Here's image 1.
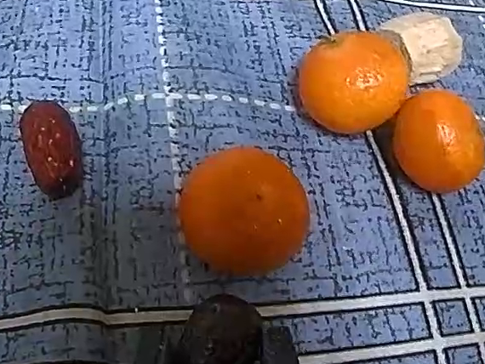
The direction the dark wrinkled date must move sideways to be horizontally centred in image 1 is right.
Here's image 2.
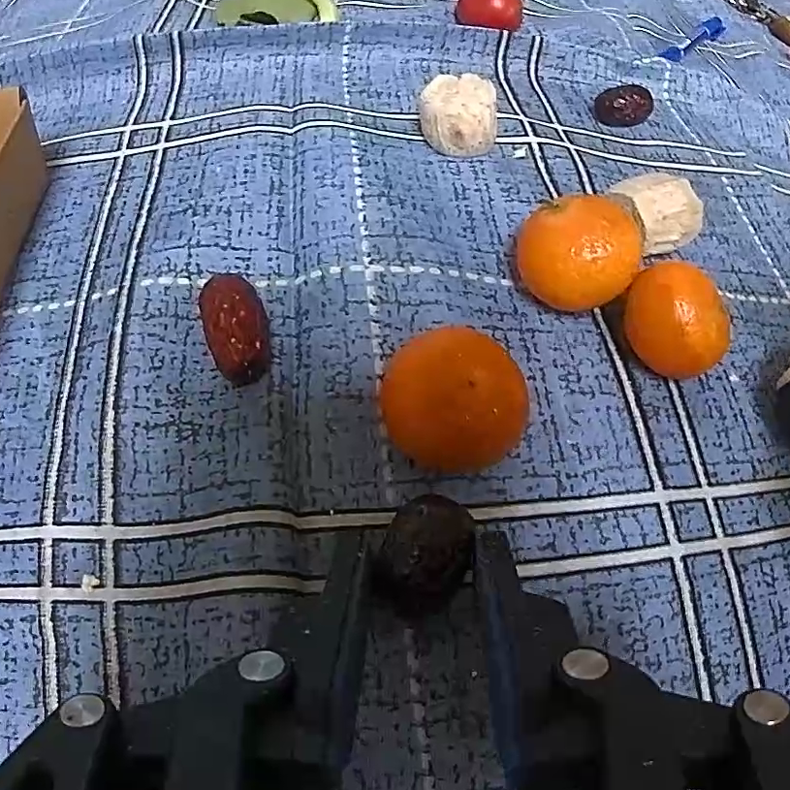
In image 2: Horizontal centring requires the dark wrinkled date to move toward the right.
